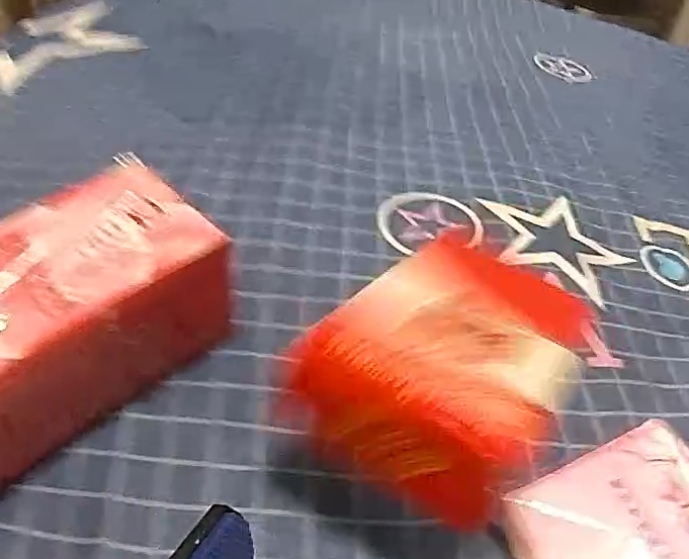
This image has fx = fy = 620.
What's the distance from my viewpoint to the spot at (500, 31)? Give it in mm. A rough figure will do. Just the number.
=> 427
Determine whether the spot at (272, 208) is located at a distance greater than 400 mm from the camera. Yes or no?
=> no
From where this photo was taken, how far away is the spot at (350, 22)? Give it in mm. A rough figure will do. Just the number.
=> 400
For this image, is the camera closer to the spot at (134, 471) or not, when compared with the spot at (605, 398)? Yes or no?
=> yes
Are the camera and the spot at (561, 482) separated by more than 270 mm? Yes or no?
=> no
